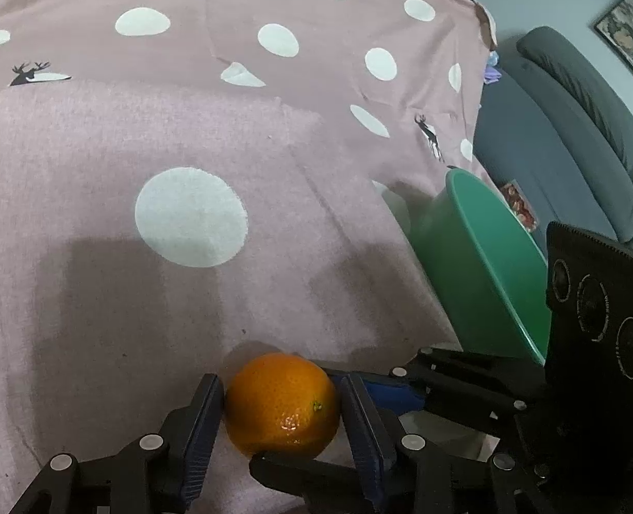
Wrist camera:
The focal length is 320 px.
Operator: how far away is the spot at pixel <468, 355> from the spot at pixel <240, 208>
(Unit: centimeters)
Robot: 15.8 cm
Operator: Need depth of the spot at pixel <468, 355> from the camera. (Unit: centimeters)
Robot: 15.1 cm
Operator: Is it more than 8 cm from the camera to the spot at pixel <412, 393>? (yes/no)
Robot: yes
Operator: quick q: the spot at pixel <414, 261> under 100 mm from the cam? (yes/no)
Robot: no
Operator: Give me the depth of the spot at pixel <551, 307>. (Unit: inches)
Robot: 4.4 in
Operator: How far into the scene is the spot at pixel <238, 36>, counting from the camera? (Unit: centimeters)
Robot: 35.2 cm
